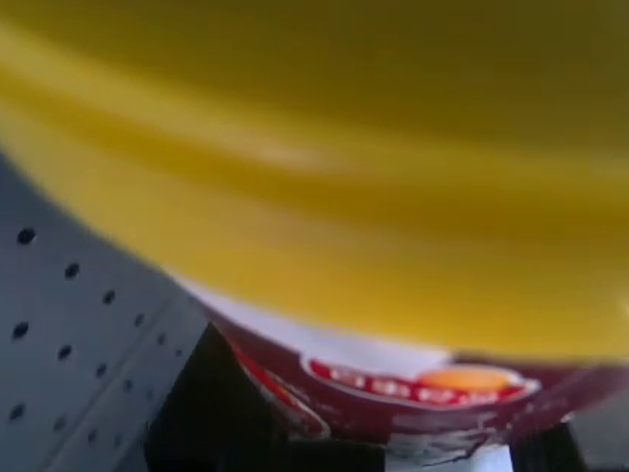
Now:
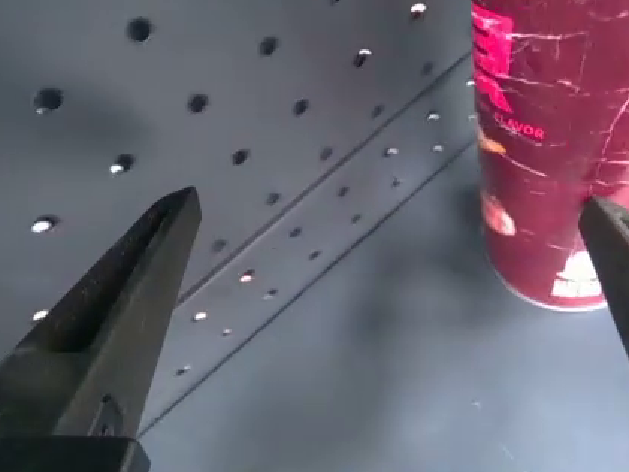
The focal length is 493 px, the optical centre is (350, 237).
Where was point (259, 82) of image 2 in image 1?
[70, 297]
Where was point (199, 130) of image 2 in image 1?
[26, 349]
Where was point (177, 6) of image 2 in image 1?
out of view
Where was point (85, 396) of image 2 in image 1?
on the gripper
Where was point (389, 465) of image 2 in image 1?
out of view
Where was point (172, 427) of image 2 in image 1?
out of view
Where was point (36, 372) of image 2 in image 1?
on the gripper
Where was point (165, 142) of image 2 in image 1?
out of view
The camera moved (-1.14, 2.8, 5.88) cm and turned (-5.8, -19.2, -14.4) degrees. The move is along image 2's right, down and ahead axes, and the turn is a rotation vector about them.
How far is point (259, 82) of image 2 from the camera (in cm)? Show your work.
Same point in image 1: (70, 297)
Lens distortion: small
Corrected for the turn = (70, 297) rotated by (5.8, 19.2, 14.4) degrees = (259, 199)
Parallax in y = 199 - 82 = 117 px
Pixels from centre = 199 - 237 = -38 px
Depth = (focal length * move down - pixels from centre * move ahead) / parallax = (493 * 2.8 - (-38) * 5.88) / 117 = (1380.4 - (-223.44)) / 117 = 1603.84 / 117 = 13.7 cm
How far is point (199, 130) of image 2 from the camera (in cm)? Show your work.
Same point in image 1: (26, 349)
Lens distortion: small
Corrected for the turn = (26, 349) rotated by (5.8, 19.2, 14.4) degrees = (218, 233)
Parallax in y = 233 - 130 = 103 px
Pixels from centre = 233 - 237 = -4 px
Depth = (focal length * move down - pixels from centre * move ahead) / parallax = (493 * 2.8 - (-4) * 5.88) / 103 = (1380.4 - (-23.52)) / 103 = 1403.92 / 103 = 13.6 cm
